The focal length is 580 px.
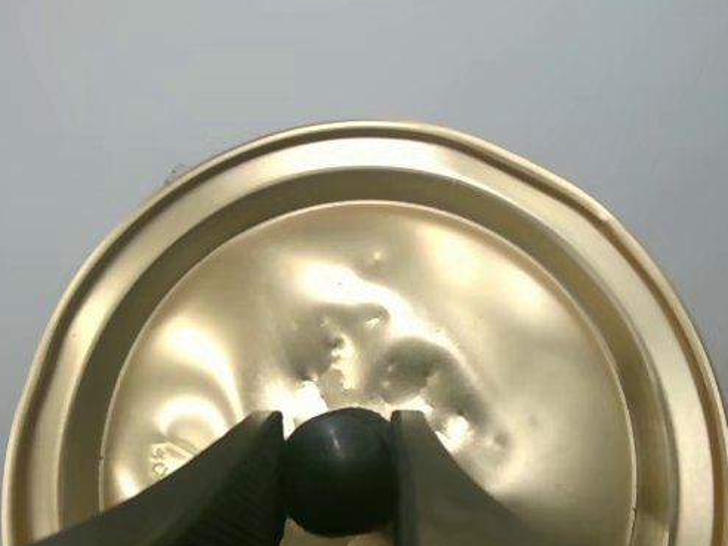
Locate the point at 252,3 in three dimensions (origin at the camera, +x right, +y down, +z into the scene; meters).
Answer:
(-0.060, -0.145, 0.316)

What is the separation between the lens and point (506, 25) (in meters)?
0.33

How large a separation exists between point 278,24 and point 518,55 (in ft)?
0.46

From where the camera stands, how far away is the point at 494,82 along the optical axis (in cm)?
34.0

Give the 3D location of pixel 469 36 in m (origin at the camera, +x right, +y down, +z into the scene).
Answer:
(0.061, -0.137, 0.332)

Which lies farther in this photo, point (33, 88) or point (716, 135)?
point (716, 135)

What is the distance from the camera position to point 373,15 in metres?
0.32

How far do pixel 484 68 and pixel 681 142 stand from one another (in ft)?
0.48

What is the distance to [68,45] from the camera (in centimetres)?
31.0

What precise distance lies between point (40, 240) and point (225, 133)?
0.386ft

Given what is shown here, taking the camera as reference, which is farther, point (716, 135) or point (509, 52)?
point (716, 135)

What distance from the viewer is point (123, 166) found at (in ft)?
1.07

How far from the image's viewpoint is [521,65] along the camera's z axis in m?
0.34

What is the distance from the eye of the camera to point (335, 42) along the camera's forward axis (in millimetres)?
324

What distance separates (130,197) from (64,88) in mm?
64

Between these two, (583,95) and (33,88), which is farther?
(583,95)

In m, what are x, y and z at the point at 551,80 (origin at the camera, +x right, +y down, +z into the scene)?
(0.114, -0.117, 0.344)

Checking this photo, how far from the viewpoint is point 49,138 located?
0.32 m

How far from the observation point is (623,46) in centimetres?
34.5

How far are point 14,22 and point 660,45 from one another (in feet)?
1.20

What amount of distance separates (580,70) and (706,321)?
210 mm
